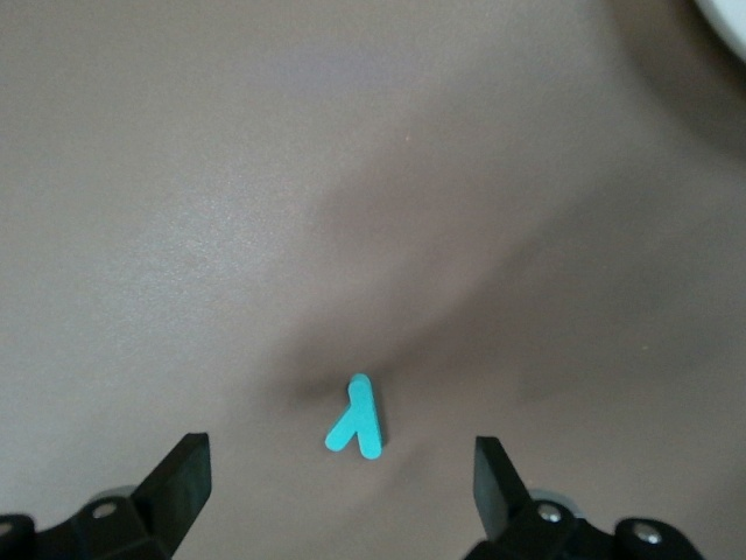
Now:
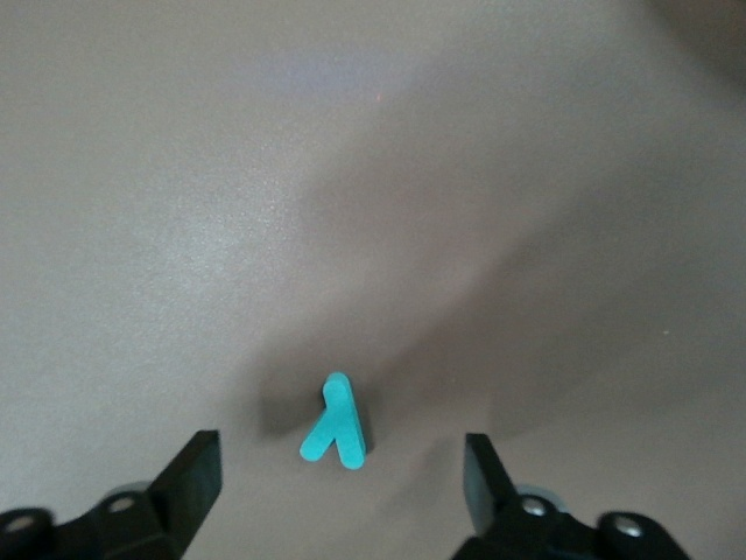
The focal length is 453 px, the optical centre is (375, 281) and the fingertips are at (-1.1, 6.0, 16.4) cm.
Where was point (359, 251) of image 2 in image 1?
[370, 255]
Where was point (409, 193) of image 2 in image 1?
[418, 200]
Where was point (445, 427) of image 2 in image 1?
[454, 419]
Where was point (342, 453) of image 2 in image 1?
[362, 444]
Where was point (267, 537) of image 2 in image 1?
[290, 519]
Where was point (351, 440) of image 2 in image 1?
[371, 433]
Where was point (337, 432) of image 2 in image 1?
[358, 426]
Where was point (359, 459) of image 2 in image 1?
[377, 450]
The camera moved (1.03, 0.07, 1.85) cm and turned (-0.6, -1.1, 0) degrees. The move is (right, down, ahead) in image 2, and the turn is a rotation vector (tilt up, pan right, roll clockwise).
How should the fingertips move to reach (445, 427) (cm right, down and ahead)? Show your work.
In image 1: (454, 419)
Lens distortion: small
Without the rotation = (454, 419) rotated by (0.6, 1.1, 0) degrees = (463, 414)
Disparity in x = 463 - 445 = 18 px
Pixels from centre = 463 - 375 = 88 px
Depth = (focal length * move right - pixels from centre * move ahead) / disparity = (453 * 1.03 - 88 * 1.85) / 18 = (466.59 - 162.8) / 18 = 303.79 / 18 = 16.9 cm
Right of the camera = (x - centre x) * depth / focal length = (445 - 375) * 16.9 / 453 = 2.6 cm
Down from the camera = (y - centre y) * depth / focal length = (427 - 281) * 16.9 / 453 = 5.4 cm
Offset = (right, down, depth) - fingertips = (2.6, 5.4, 16.9) - (-1.1, 6.0, 16.4) = (3.7, -0.6, 0.5) cm
If I closed now, would that point be between the fingertips? maybe
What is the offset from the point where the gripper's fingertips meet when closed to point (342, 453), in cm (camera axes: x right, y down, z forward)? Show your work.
In image 1: (362, 444)
Lens distortion: small
Without the rotation = (362, 444) rotated by (0.6, 1.1, 0) degrees = (371, 439)
Disparity in x = 371 - 342 = 29 px
Pixels from centre = 371 - 375 = -4 px
Depth = (focal length * move right - pixels from centre * move ahead) / disparity = (453 * 1.03 - (-4) * 1.85) / 29 = (466.59 - (-7.4)) / 29 = 473.99 / 29 = 16.3 cm
Right of the camera = (x - centre x) * depth / focal length = (342 - 375) * 16.3 / 453 = -1.2 cm
Down from the camera = (y - centre y) * depth / focal length = (453 - 281) * 16.3 / 453 = 6.2 cm
Offset = (right, down, depth) - fingertips = (-1.2, 6.2, 16.3) - (-1.1, 6.0, 16.4) = (-0.1, 0.2, -0.1) cm
If I closed now, would that point be between the fingertips? yes
